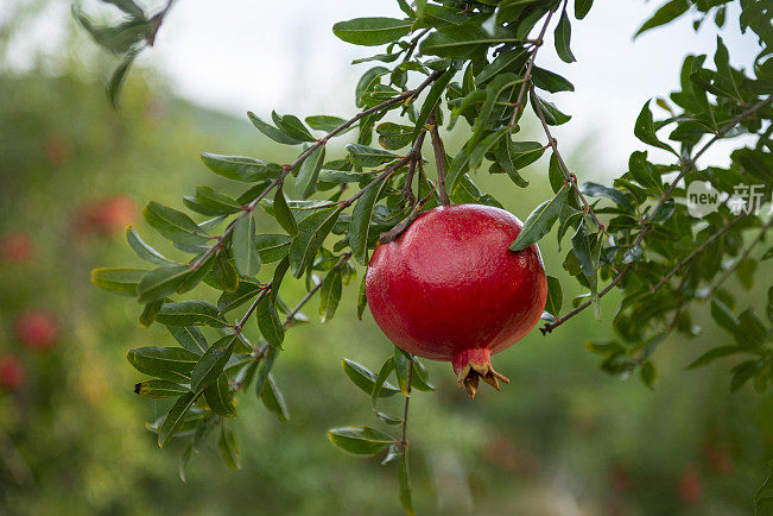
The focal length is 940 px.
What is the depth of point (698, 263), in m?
0.669
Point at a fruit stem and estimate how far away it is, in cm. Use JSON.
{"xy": [439, 165], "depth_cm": 48.8}
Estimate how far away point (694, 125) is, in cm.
56.9
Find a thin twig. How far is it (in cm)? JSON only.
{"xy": [544, 31], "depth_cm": 44.7}
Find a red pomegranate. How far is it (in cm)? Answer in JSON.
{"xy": [458, 288], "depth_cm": 43.9}
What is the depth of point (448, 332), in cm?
44.5
